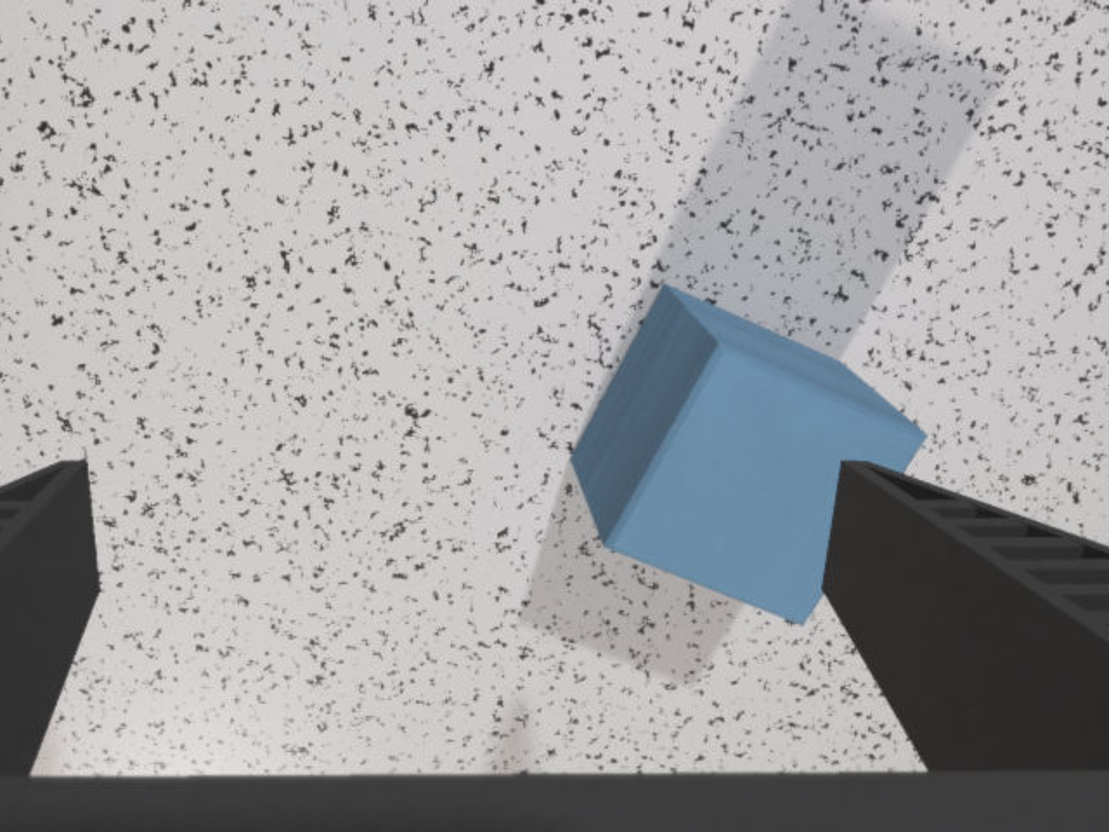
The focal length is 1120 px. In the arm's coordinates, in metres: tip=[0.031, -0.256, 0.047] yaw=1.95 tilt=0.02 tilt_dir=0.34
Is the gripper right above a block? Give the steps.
Block: pixel (730, 453)
Where the gripper would land: (431, 296)
Error right in the picture ≈ 0.054 m
Error up in the picture ≈ -0.017 m
Picture right, in the arm's axes = (cos(yaw), sin(yaw)) = (cos(1.95), sin(1.95)) = (-0.370, 0.929)
Picture up, in the arm's axes = (-sin(yaw), cos(yaw)) = (-0.929, -0.370)
Move = error right × picture right + error up × picture up = 0.054 × (-0.370, 0.929) + (-0.017) × (-0.929, -0.370) = (-0.004, 0.056) m
New position = tip + move = (0.031, -0.256) + (-0.004, 0.056) = (0.027, -0.200) m
Distance to move = √((-0.004)² + 0.056²) = 0.056 m
Lined up (within 0.02 m)? 0.056 ≥ 0.02, so no
